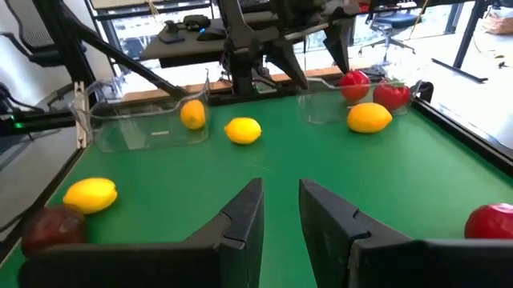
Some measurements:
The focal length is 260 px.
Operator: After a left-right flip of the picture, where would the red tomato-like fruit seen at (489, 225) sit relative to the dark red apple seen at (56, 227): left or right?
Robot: Left
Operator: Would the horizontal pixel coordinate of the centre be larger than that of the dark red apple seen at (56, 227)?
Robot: Yes
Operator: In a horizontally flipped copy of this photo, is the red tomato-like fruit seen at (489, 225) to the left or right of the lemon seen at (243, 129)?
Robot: Left
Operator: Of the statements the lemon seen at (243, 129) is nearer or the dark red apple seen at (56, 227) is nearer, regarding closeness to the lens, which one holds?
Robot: The dark red apple is nearer
